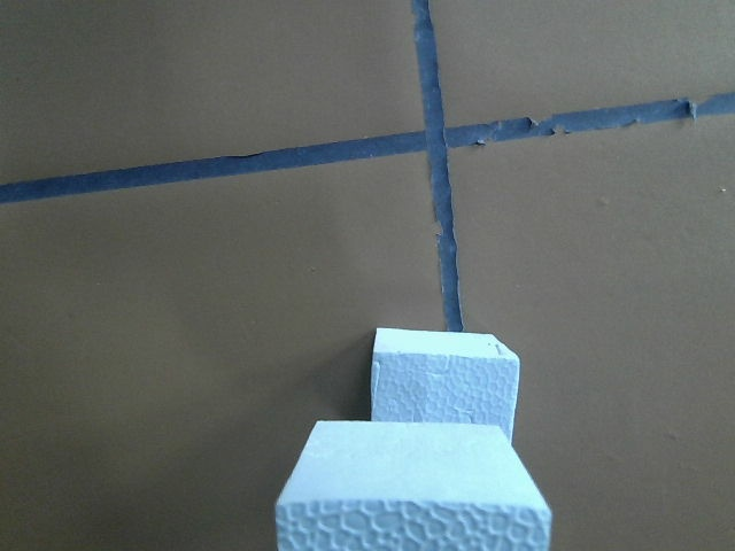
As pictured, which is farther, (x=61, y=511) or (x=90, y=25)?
(x=61, y=511)

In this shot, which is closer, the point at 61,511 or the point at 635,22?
the point at 635,22

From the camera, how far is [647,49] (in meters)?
0.26

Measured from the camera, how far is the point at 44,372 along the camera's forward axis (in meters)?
0.28

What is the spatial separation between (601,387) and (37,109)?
1.061 feet

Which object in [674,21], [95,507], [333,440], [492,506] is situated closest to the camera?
[492,506]

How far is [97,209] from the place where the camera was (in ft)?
0.91

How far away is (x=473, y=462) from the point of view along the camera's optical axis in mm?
133

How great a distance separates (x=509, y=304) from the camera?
0.897 ft

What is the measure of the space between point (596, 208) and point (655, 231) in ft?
0.10

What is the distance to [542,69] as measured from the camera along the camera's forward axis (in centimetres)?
26.4

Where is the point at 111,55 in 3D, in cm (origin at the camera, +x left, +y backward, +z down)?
(13.0, -27.0, -11.3)

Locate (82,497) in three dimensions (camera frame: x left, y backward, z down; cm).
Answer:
(15.5, -28.8, 11.9)

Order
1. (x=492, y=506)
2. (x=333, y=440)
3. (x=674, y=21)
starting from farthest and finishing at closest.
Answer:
(x=674, y=21)
(x=333, y=440)
(x=492, y=506)

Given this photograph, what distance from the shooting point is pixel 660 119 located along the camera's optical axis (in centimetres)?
26.4

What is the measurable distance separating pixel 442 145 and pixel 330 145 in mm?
57

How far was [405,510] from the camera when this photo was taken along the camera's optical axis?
0.12 metres

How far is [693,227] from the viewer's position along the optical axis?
268mm

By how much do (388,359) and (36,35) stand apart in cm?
24.3

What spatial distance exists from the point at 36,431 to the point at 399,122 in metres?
0.25

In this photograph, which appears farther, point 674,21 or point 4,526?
point 4,526

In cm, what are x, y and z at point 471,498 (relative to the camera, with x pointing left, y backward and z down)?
(-2.2, -11.6, 4.8)

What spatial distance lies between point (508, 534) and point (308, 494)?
1.72 inches
